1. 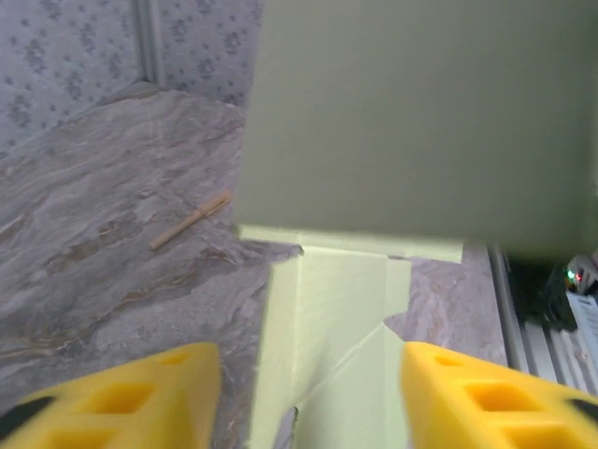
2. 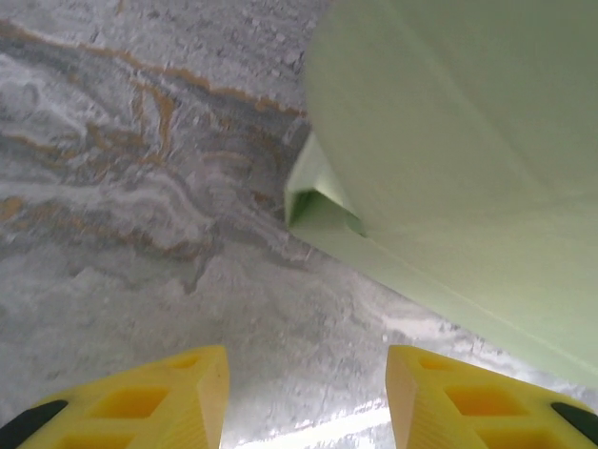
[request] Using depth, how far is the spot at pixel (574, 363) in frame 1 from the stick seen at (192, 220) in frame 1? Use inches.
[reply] Roughly 19.1 inches
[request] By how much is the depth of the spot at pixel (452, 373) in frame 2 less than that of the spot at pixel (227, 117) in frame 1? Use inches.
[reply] 25.0 inches
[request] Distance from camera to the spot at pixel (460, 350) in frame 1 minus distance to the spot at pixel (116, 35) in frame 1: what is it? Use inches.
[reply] Roughly -11.9 inches
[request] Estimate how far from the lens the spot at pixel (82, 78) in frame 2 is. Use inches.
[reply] Roughly 4.2 inches
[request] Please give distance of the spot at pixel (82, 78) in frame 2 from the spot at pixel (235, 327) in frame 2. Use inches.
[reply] Roughly 3.4 inches
